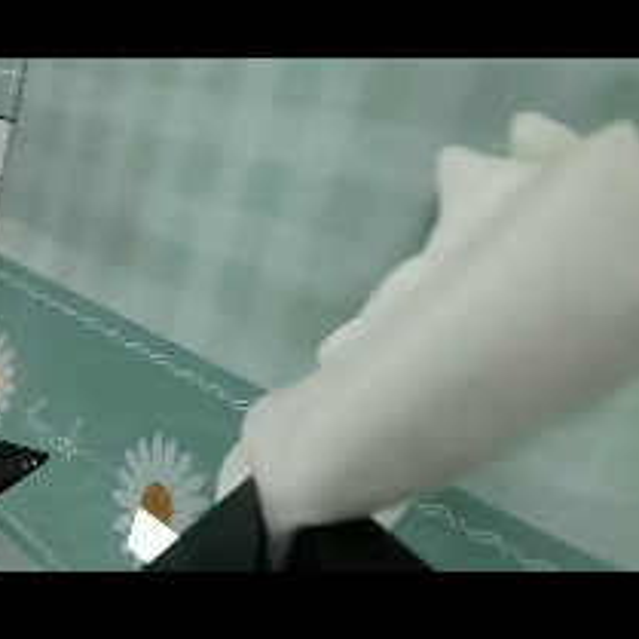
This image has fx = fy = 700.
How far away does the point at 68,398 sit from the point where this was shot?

Roughly 65.3 cm.

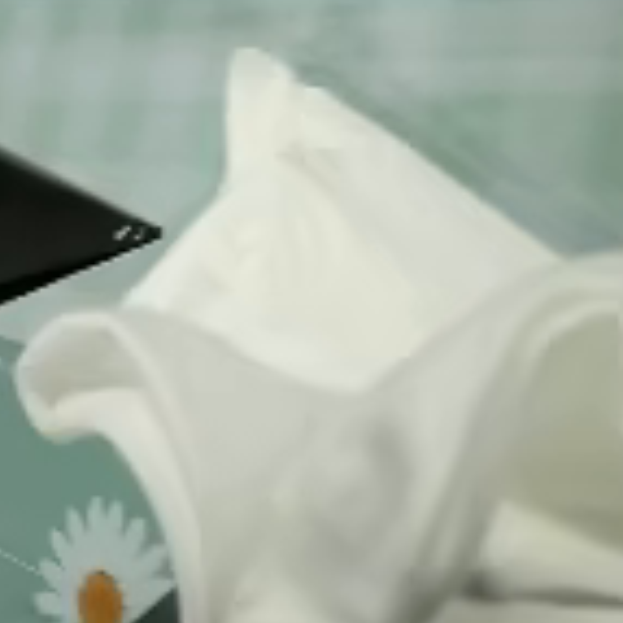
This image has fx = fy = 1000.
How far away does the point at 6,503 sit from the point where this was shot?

Roughly 60.6 cm.

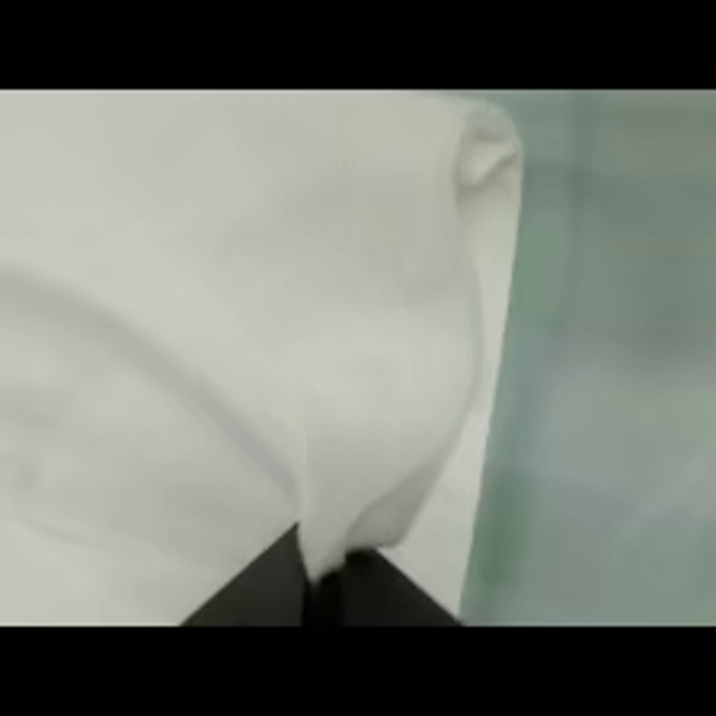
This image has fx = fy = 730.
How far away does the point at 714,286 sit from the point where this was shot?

Roughly 14.6 cm.

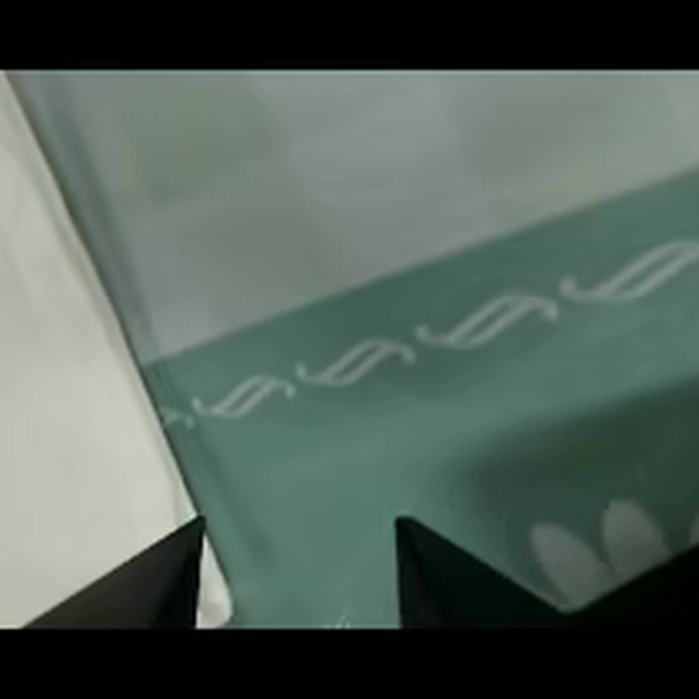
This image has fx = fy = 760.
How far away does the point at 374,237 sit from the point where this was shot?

Roughly 18.5 cm.

